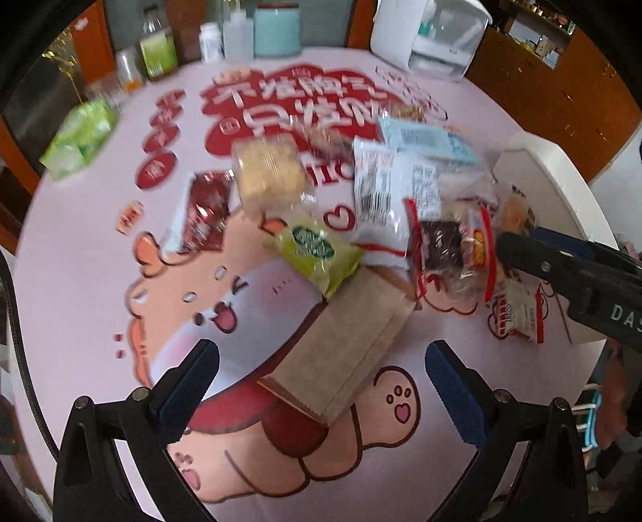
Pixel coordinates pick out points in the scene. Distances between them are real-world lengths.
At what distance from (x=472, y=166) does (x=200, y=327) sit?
1.097 ft

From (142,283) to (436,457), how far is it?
292 mm

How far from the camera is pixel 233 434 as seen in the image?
14.2 cm

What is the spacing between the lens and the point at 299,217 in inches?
7.63

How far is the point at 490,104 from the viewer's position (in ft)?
1.484

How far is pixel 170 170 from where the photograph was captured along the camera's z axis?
22.3 cm

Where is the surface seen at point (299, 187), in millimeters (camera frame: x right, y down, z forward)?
(-16, -71, 200)

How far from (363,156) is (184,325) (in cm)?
20.1

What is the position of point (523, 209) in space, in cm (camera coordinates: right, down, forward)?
(23.5, -7.2, 20.5)

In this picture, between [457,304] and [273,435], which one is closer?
[273,435]

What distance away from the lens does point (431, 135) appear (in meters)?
0.250

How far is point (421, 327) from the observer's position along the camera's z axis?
7.42 inches

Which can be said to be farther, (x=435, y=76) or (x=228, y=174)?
(x=435, y=76)

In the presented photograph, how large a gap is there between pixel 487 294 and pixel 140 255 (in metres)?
0.308

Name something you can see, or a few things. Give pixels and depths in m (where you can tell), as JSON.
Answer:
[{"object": "brown paper packet", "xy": [345, 341], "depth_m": 0.163}, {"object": "green packet", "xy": [317, 249], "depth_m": 0.180}, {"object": "pink printed table cover", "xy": [80, 281]}]

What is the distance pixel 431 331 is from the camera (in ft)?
0.617

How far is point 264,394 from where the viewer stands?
15.6 centimetres

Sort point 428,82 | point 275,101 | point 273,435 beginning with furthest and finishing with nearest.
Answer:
point 428,82 > point 275,101 > point 273,435
